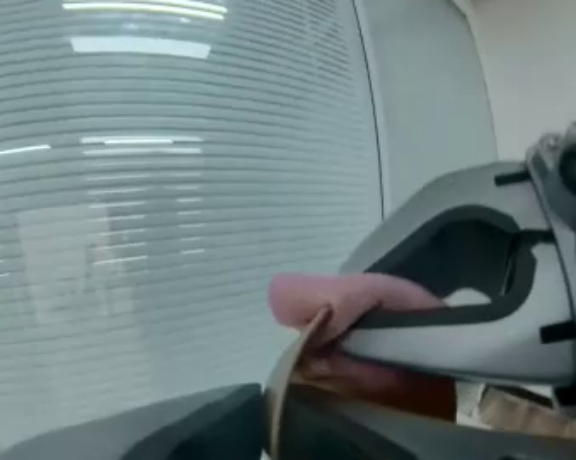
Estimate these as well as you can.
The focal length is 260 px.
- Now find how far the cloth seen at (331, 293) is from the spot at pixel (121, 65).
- Approximately 47.0 centimetres.
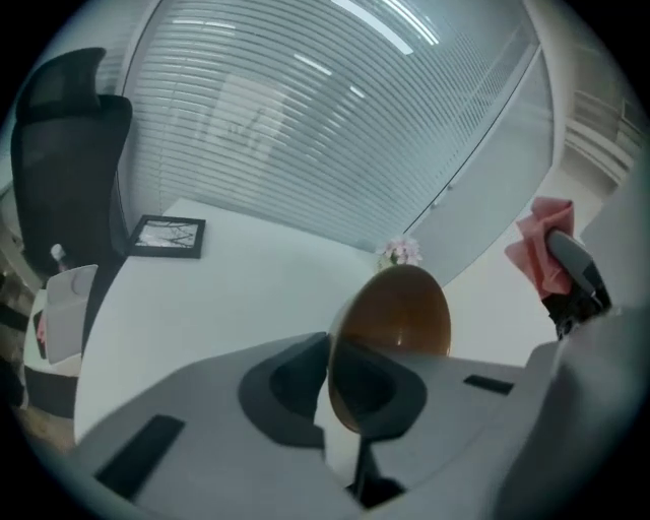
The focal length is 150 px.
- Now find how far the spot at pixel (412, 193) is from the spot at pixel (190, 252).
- Approximately 68.8 centimetres.
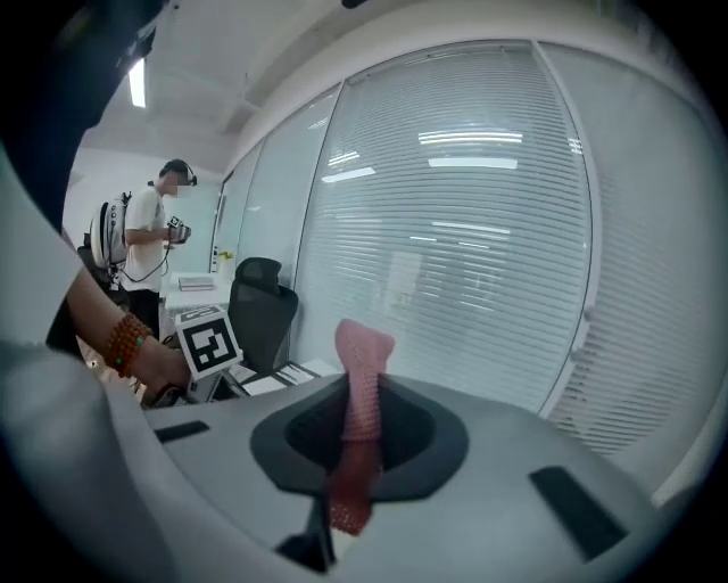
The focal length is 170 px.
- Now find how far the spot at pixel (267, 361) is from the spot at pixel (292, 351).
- Approximately 15.2 centimetres.
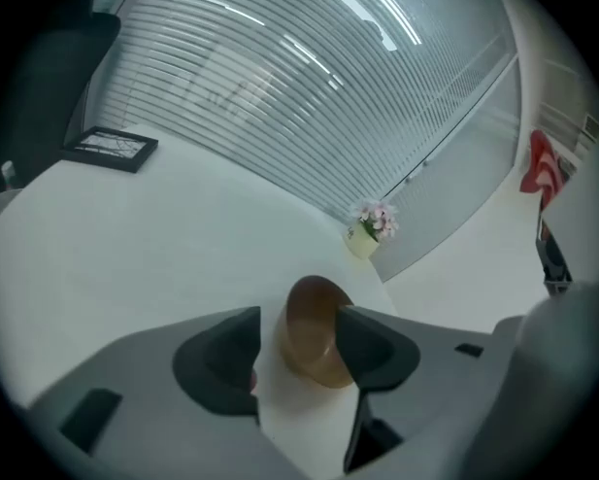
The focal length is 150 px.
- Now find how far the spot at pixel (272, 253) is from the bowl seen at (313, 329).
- Approximately 13.0 centimetres.
